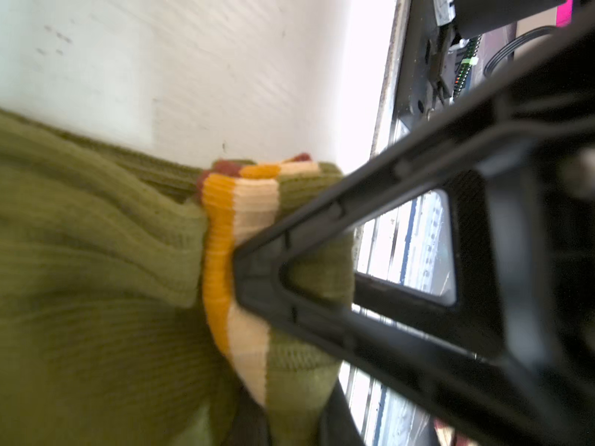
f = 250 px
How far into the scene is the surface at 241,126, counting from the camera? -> 9.0 cm.
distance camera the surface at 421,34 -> 16.3 cm.
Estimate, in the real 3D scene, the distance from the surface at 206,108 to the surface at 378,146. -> 11.1 cm.
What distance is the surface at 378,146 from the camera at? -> 15.7 cm.
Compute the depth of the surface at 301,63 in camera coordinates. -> 10.7 cm.
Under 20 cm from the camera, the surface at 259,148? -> Yes.
